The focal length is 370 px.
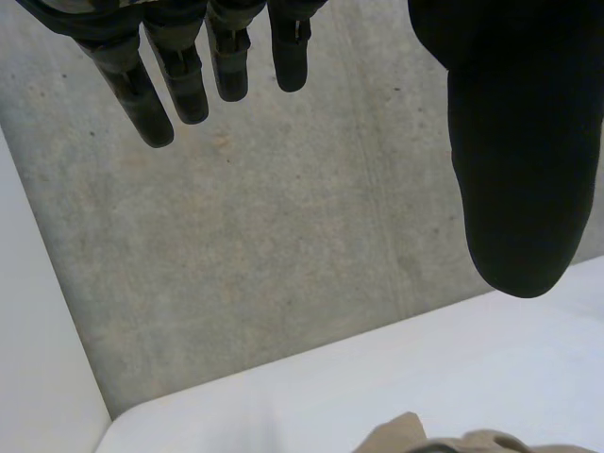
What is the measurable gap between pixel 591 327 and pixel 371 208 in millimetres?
381

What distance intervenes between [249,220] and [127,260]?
217 millimetres

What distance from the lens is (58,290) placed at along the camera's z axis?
60.7 cm

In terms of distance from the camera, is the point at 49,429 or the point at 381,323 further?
the point at 381,323

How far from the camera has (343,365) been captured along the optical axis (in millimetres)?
621

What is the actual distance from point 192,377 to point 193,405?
65 millimetres

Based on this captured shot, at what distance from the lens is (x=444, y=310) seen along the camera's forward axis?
28.28 inches

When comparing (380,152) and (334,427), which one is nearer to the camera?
(334,427)

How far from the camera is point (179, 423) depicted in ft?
1.89

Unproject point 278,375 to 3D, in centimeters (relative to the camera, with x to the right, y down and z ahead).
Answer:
(-4.2, 25.2, 64.0)

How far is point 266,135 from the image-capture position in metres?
0.64

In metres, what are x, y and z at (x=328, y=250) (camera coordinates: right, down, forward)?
(0.048, 0.038, 0.682)

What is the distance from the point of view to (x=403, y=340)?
0.65 metres

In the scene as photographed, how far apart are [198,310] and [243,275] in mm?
101

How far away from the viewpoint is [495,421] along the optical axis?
427 mm

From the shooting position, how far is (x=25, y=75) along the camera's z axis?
571 mm

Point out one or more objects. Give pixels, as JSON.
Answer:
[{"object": "shorts", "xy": [453, 442]}]
